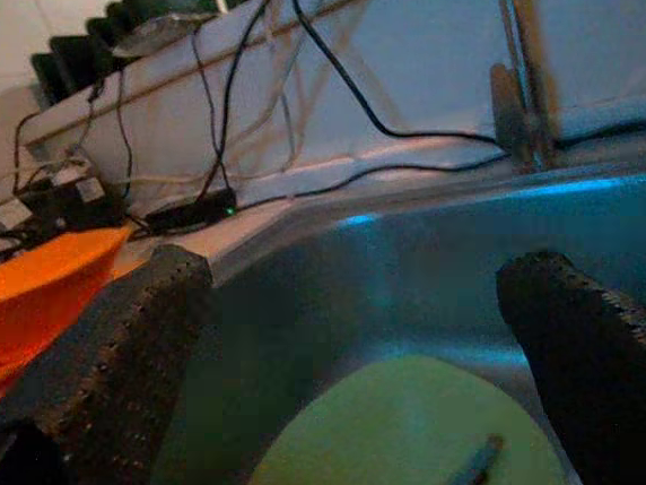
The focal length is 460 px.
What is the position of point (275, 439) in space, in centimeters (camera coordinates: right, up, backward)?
(-4.2, -17.1, -39.5)

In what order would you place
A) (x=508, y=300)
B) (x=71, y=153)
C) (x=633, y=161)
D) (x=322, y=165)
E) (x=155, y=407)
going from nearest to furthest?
(x=155, y=407) < (x=508, y=300) < (x=633, y=161) < (x=322, y=165) < (x=71, y=153)

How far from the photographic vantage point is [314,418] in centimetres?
39.5

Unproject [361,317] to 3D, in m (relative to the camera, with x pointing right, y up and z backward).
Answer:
(0.038, -0.073, -0.442)

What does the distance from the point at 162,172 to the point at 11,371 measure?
18.62 inches

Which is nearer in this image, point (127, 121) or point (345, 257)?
point (345, 257)

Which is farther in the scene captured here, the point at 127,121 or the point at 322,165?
the point at 127,121

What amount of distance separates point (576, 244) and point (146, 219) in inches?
22.04

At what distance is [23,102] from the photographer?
2.723 feet

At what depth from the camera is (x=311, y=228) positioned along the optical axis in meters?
0.438

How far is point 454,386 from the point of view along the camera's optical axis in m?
0.370

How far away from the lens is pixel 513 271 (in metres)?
0.099

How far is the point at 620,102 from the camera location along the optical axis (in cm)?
36.3

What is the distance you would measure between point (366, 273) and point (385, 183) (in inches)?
4.26

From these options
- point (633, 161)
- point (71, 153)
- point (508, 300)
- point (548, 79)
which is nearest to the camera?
point (508, 300)

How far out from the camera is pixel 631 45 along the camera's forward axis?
0.350 m

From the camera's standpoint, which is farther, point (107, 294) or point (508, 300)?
point (508, 300)

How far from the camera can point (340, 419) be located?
0.384m

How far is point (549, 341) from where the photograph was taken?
8.5cm

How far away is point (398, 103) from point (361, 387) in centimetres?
29.0

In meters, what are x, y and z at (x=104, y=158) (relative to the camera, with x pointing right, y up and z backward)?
(-0.381, 0.146, -0.774)

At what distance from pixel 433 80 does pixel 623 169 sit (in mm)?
201

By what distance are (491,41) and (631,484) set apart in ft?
1.351
